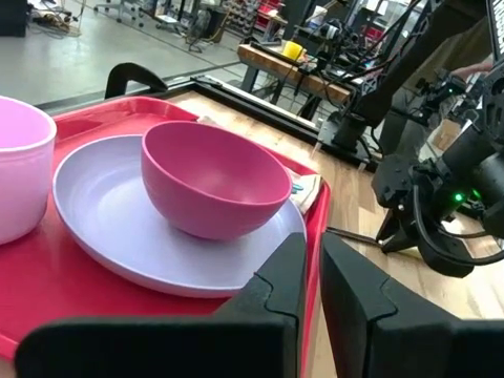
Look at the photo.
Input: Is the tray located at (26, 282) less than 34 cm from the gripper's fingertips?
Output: yes
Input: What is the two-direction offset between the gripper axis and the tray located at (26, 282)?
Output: 19.9 cm left and 9.1 cm down
